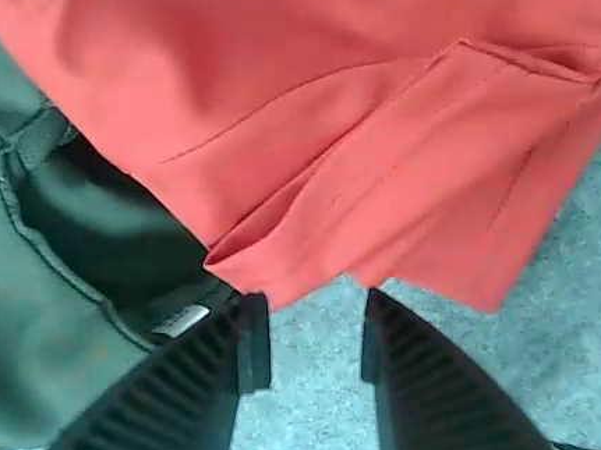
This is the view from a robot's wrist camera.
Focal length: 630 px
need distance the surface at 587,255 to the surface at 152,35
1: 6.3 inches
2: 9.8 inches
1: 6.3 inches
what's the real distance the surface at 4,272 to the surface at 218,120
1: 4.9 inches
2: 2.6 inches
2: 2.6 inches
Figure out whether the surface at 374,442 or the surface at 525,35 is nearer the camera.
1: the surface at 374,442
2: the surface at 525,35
2: the surface at 525,35
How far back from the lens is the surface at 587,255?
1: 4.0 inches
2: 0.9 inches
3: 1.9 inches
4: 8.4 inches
4: 8.4 inches
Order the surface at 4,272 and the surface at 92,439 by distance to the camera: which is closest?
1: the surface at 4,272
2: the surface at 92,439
2: the surface at 92,439
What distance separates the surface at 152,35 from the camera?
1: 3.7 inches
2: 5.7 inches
2: 5.7 inches
